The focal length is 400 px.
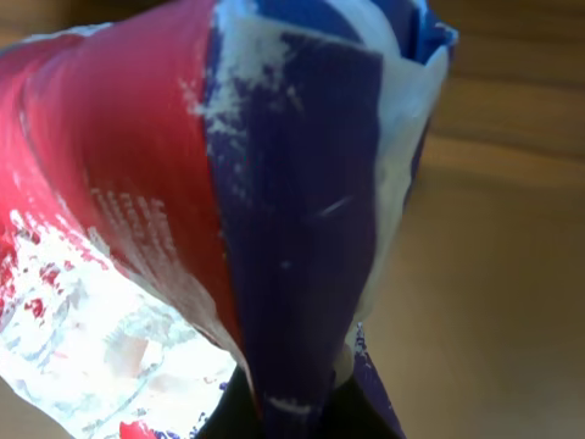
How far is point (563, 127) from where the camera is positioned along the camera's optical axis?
0.171 meters

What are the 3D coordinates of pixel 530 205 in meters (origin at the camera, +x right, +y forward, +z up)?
(0.110, 0.184, 0.006)

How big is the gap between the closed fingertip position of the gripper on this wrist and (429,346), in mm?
141

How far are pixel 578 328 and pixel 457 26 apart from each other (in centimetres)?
17.1

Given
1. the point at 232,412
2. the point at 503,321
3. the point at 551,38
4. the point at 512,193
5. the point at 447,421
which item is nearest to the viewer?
the point at 232,412

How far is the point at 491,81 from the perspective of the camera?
0.162 meters

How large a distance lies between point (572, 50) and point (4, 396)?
1.026ft

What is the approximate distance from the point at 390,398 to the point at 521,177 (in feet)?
0.442

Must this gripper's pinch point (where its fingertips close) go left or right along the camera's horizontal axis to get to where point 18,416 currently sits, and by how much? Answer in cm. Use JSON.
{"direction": "left", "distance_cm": 14.5}

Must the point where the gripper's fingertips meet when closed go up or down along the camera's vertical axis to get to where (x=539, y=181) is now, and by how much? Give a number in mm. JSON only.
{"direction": "up", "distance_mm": 52}

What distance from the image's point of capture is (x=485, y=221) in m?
0.185

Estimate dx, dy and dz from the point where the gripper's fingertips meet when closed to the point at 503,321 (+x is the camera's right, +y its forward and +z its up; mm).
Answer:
(113, 113, -18)

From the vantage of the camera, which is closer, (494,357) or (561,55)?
(561,55)

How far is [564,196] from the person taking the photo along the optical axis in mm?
184

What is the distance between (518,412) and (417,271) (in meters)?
0.121

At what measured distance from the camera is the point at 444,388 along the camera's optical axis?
0.727ft

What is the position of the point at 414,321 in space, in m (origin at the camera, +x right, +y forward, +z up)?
(0.062, 0.203, -0.052)

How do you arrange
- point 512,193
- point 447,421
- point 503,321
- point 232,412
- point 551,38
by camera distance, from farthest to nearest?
point 447,421 > point 503,321 > point 512,193 > point 551,38 > point 232,412

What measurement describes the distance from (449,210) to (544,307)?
0.081 m

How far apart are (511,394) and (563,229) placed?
4.01 inches

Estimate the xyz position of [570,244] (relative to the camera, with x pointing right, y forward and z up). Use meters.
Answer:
(0.134, 0.193, -0.012)

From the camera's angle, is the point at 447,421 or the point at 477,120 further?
the point at 447,421

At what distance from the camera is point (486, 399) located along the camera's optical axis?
227 mm

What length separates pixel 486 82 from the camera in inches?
6.37

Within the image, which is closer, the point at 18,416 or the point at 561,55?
the point at 561,55

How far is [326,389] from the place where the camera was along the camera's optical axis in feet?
0.210

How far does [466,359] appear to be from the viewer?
8.47 inches
